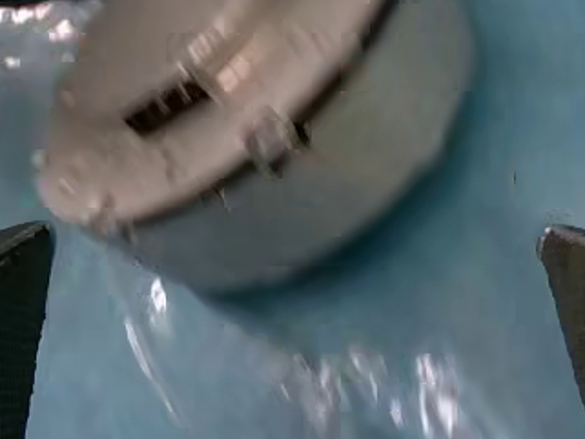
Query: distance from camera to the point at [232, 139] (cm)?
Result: Roughly 11.8 cm from the viewpoint.
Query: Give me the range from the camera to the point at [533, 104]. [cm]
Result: I'd estimate 14.7 cm.
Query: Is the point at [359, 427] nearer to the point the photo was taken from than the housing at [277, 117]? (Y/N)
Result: N
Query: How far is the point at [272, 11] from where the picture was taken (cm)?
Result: Its depth is about 12.7 cm.
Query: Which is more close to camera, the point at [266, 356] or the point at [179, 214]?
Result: Going with the point at [179, 214].
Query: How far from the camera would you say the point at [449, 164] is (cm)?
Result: It's 15.1 cm away.
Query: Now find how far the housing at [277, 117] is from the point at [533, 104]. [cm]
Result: Just about 5.9 cm.
